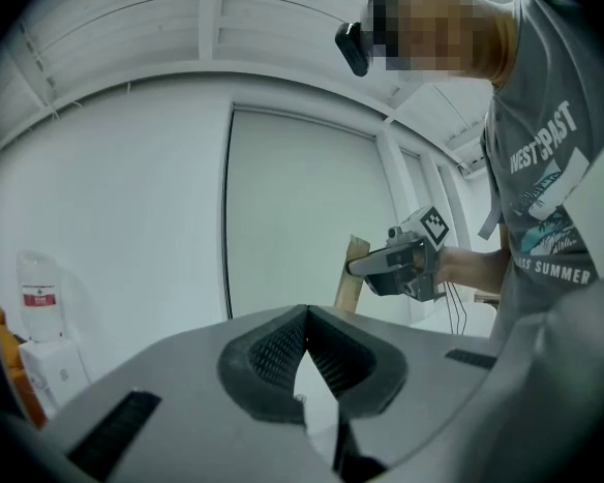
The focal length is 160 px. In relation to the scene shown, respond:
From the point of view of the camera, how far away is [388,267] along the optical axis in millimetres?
206

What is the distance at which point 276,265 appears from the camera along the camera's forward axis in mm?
953

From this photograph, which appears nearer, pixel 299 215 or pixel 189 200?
pixel 189 200

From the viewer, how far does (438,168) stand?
7.385 ft

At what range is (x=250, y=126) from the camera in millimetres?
1046

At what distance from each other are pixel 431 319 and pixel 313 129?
7.209 ft

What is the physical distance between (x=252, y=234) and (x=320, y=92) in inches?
59.74

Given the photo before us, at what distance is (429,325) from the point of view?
46.52 inches

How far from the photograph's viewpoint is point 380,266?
0.688 feet

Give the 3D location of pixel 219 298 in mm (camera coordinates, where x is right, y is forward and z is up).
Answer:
(-390, 678, -273)

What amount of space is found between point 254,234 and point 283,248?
0.202 metres

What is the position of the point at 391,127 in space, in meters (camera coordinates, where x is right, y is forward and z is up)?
(1.116, 1.504, 1.419)

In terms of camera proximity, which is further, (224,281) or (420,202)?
(420,202)

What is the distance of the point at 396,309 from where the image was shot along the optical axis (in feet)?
4.146

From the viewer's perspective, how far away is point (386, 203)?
1.415 meters

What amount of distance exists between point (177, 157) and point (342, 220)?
1187 millimetres

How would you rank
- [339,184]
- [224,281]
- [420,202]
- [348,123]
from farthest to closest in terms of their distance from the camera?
[420,202]
[348,123]
[339,184]
[224,281]

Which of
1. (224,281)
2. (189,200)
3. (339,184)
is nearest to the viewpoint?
(189,200)

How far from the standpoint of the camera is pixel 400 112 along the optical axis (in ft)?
4.180

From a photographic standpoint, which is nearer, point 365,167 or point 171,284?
point 171,284

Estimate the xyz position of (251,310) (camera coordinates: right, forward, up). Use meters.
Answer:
(-0.292, 0.854, -0.406)

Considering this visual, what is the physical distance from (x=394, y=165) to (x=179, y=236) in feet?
6.298

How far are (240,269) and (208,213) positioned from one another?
1.182 ft
